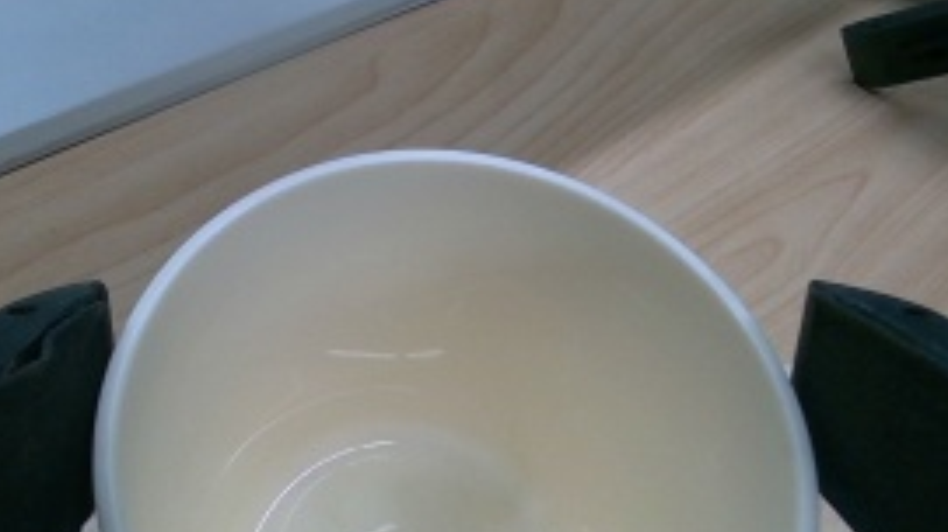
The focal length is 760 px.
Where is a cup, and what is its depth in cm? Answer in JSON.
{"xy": [460, 358], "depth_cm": 12.5}
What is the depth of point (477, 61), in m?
0.264
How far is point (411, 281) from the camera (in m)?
0.115
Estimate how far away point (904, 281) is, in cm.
22.2
